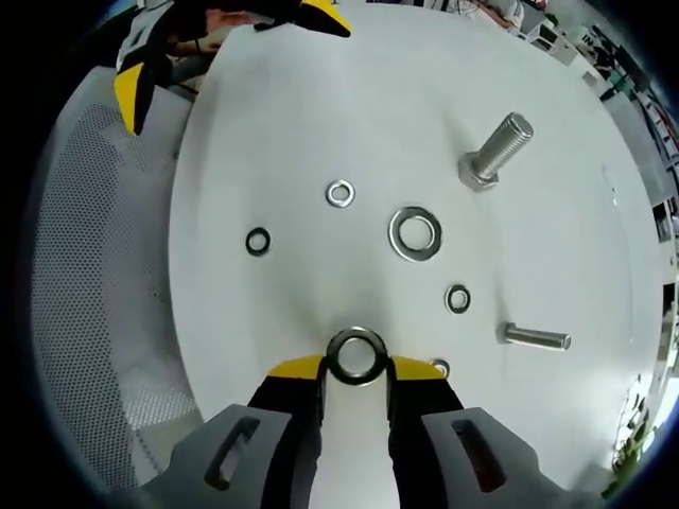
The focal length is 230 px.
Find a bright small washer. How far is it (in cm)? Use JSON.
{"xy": [341, 185], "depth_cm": 14.3}
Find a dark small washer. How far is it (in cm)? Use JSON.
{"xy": [258, 230], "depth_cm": 13.9}
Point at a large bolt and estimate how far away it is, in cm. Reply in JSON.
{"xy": [480, 167], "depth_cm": 12.5}
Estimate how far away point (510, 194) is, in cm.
14.1
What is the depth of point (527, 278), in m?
0.130
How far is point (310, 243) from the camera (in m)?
0.138
